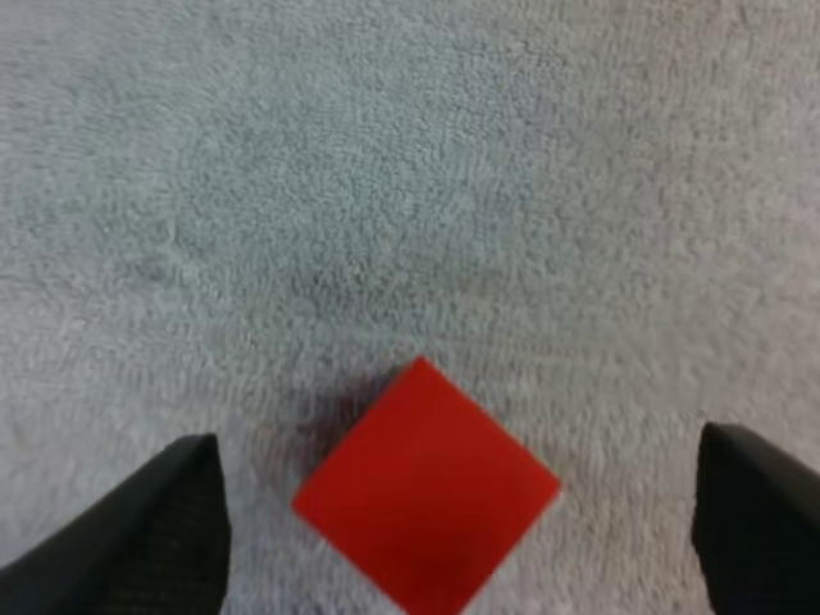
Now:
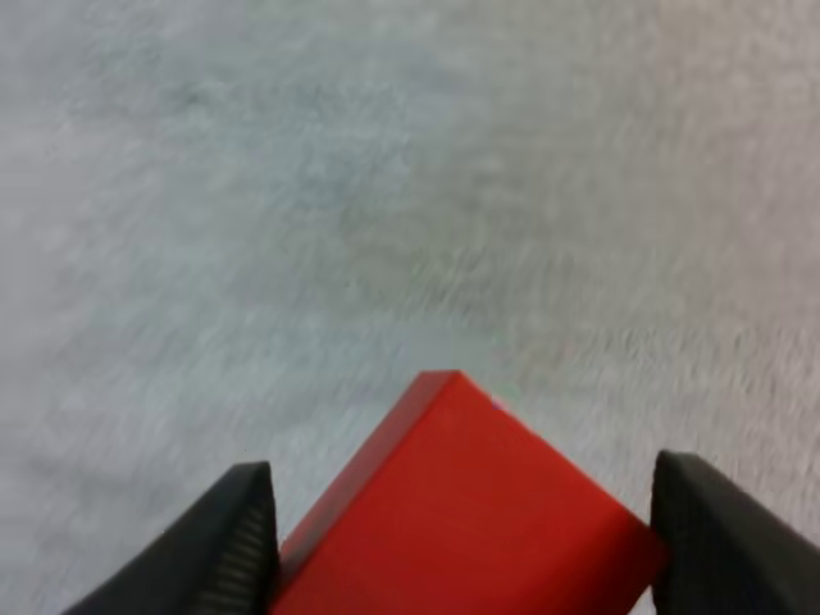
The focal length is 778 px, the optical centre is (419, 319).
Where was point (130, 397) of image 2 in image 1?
out of view
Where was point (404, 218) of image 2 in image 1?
hidden
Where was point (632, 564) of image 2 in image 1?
on the gripper
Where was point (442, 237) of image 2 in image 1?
hidden
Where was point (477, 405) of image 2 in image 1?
moved
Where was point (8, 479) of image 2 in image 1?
out of view
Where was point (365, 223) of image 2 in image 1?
hidden
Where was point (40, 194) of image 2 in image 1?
out of view
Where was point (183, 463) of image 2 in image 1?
out of view
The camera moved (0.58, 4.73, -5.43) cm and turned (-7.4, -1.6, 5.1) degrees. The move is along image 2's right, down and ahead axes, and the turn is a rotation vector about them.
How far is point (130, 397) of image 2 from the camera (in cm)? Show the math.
In image 1: out of view, so can't triangulate
Depth ≈ 24.4 cm
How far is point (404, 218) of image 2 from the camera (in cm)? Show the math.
In image 1: hidden, so can't triangulate
Depth ≈ 24.7 cm
